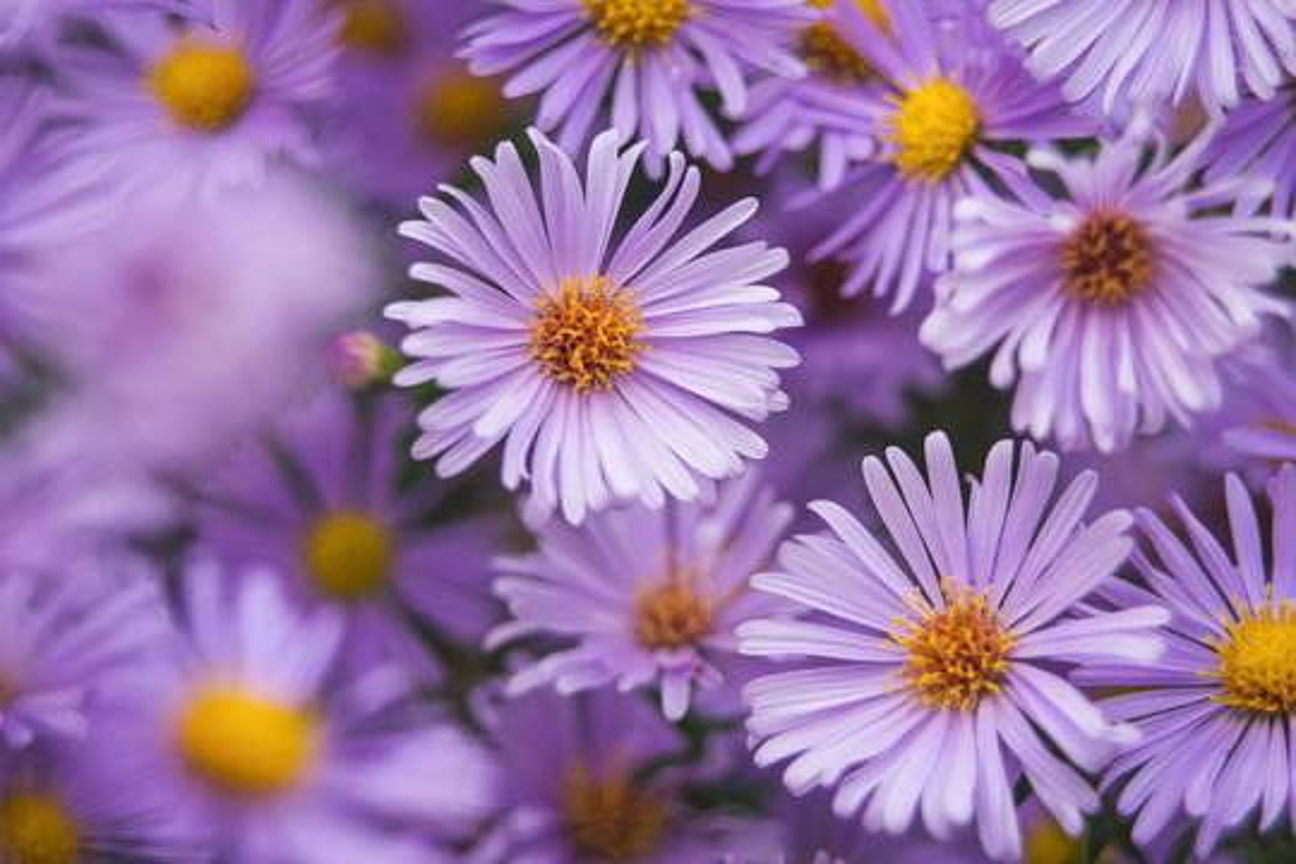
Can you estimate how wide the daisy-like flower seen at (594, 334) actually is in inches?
That'd be about 1.3 in.
